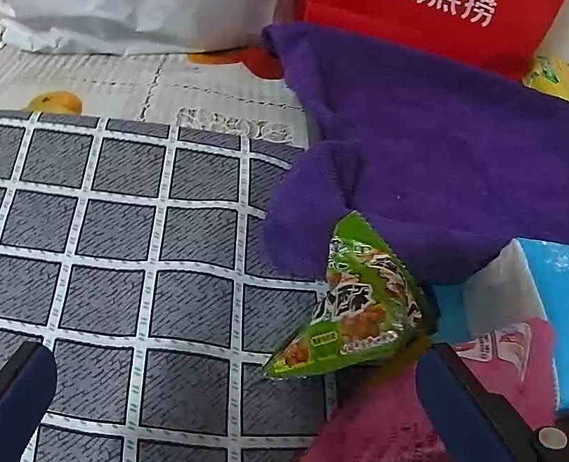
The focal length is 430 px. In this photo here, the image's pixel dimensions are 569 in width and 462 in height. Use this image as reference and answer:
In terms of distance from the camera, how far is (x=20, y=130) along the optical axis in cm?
21.3

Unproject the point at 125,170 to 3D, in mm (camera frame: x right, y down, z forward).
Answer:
(-86, -33, 222)

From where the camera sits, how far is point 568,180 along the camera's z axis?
334 millimetres

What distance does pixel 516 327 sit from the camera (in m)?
0.155

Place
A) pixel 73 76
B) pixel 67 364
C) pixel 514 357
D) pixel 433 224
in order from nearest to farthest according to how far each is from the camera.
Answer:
pixel 514 357 → pixel 67 364 → pixel 433 224 → pixel 73 76

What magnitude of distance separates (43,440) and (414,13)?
387 mm

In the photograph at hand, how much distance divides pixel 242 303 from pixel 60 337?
85 mm

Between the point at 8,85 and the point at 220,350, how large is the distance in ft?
0.819

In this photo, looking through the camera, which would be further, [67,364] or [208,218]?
[208,218]

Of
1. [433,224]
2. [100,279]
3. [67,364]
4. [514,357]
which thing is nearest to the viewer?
[514,357]

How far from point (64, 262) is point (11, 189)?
0.186 feet

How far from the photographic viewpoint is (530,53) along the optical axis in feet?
1.110

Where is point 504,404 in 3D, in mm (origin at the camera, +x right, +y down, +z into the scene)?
(49, 38, 81)

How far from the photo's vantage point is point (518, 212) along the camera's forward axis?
0.937 ft

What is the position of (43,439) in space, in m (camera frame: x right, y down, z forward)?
(-0.094, 0.085, 0.139)

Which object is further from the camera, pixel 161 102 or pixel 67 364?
pixel 161 102

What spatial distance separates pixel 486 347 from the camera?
0.144m

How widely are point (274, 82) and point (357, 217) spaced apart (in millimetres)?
173

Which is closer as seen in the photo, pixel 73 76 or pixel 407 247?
pixel 407 247

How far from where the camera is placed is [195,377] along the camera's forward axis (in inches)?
6.75

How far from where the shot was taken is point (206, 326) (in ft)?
0.610

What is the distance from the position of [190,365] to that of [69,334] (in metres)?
0.056

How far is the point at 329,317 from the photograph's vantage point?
163 mm
